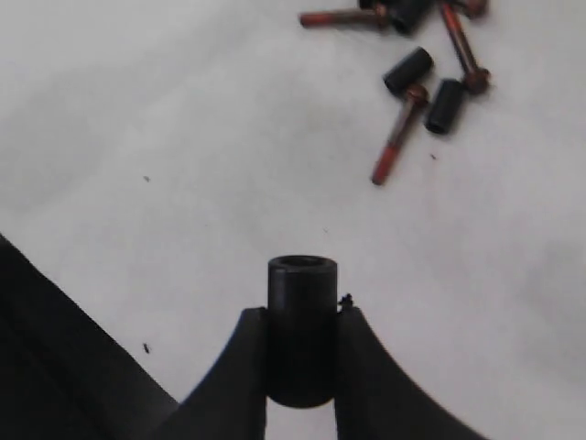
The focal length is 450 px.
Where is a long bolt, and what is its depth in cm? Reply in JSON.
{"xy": [377, 16], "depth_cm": 34.3}
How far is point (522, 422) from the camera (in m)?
0.267
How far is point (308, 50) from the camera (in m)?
0.373
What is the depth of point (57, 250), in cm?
40.5
